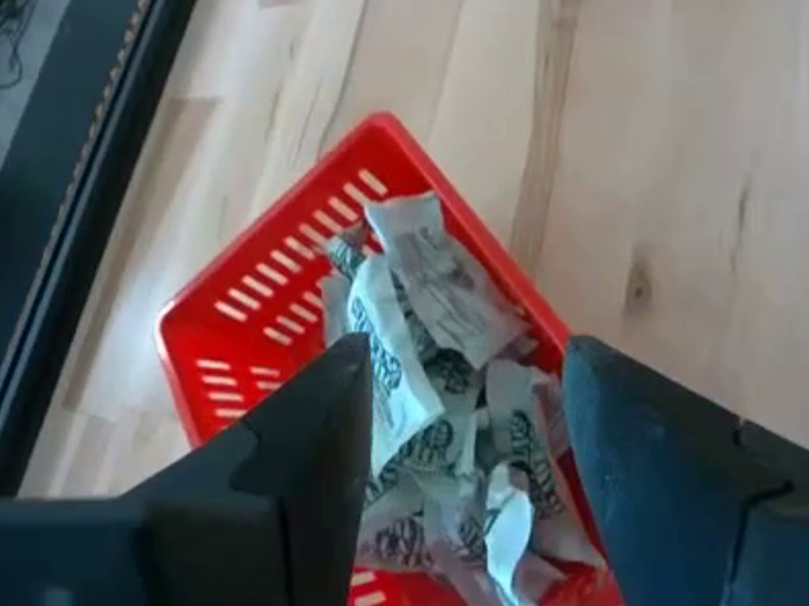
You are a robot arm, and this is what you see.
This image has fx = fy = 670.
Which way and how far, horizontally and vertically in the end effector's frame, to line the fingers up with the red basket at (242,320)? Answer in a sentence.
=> The sideways and vertical offset from the gripper's axis to the red basket at (242,320) is 72 millimetres to the left and 54 millimetres down.
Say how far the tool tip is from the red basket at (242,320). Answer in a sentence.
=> The gap between the jaw tips and the red basket is about 154 millimetres.
